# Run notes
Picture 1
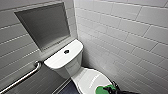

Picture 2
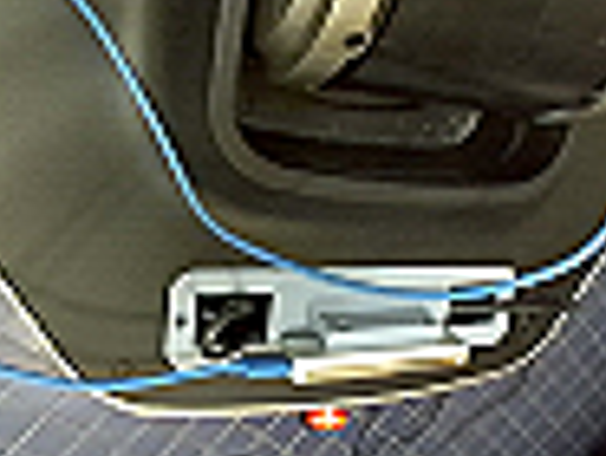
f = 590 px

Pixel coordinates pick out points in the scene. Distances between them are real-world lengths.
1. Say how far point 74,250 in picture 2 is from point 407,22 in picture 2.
16.9 centimetres
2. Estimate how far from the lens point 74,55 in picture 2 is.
24.1 centimetres
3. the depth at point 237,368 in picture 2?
28.0 centimetres
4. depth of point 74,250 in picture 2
26.1 centimetres
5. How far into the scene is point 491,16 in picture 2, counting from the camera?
21.4 centimetres
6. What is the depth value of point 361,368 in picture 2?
30.0 centimetres
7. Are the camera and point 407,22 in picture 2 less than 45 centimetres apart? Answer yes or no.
Yes
